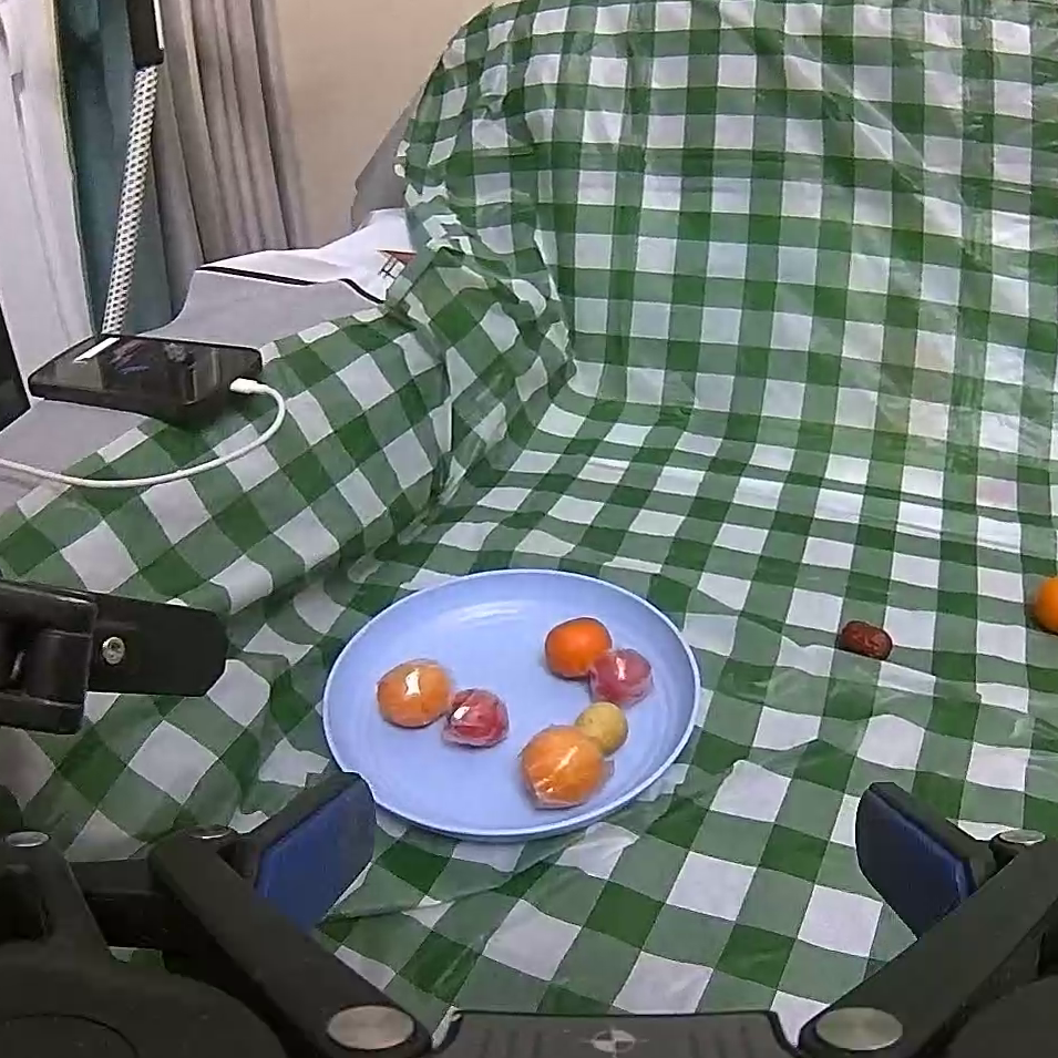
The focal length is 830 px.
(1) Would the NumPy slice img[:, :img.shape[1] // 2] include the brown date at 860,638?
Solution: No.
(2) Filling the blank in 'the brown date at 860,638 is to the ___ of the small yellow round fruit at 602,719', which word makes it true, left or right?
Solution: Right.
